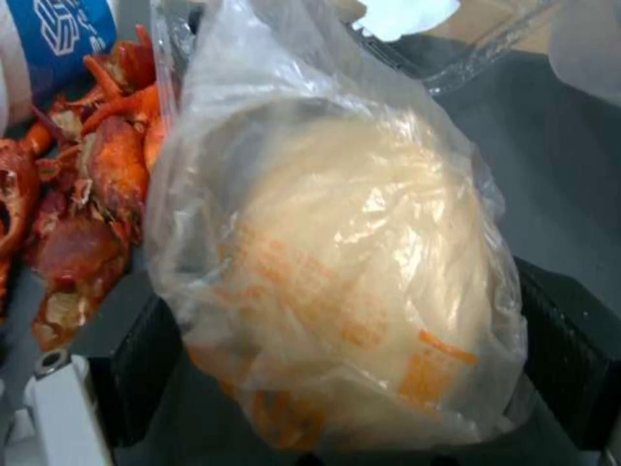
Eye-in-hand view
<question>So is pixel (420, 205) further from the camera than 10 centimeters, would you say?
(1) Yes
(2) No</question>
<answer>2</answer>
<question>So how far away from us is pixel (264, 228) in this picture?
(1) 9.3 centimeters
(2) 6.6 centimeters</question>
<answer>2</answer>
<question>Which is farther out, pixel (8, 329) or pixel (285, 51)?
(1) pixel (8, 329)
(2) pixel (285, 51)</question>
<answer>1</answer>
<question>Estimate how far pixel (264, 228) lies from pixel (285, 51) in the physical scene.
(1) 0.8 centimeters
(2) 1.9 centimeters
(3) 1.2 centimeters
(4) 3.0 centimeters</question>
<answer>4</answer>
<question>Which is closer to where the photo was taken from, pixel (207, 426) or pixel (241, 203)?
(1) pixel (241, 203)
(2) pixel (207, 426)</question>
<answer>1</answer>
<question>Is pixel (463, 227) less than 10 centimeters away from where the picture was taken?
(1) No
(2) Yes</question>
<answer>2</answer>
